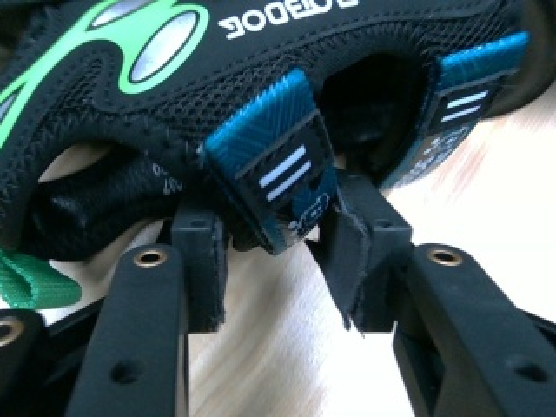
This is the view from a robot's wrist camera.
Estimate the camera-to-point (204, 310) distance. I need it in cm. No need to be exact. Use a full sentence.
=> Point (204, 310) appears at a camera distance of 8 cm.
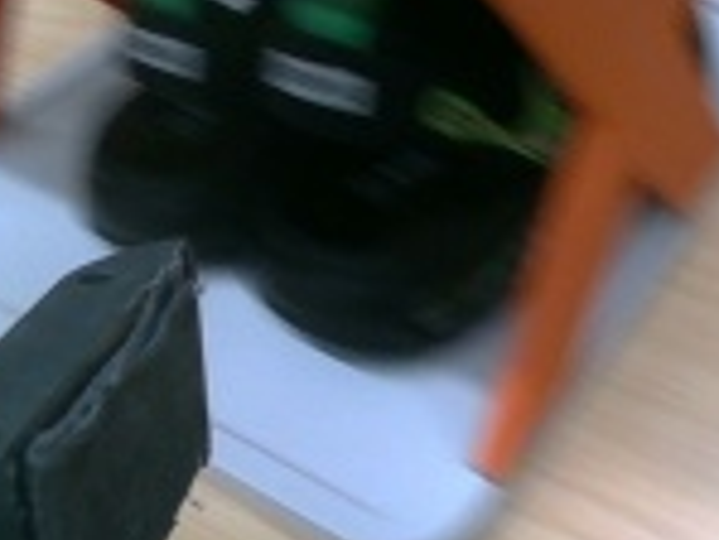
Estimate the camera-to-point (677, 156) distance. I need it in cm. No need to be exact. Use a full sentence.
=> Point (677, 156) appears at a camera distance of 28 cm.
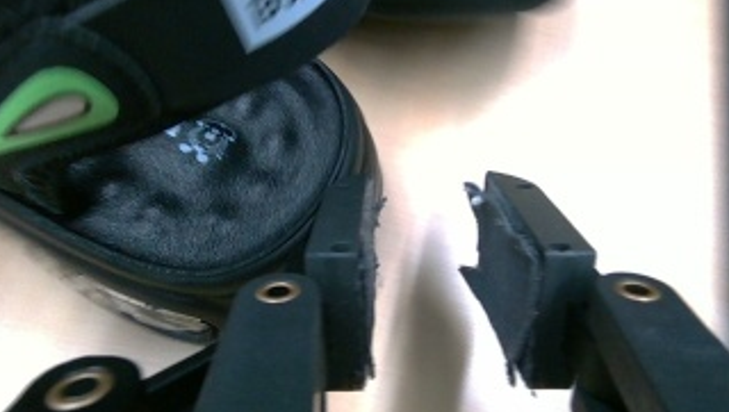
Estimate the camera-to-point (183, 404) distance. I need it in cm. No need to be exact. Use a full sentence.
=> Point (183, 404) appears at a camera distance of 7 cm.
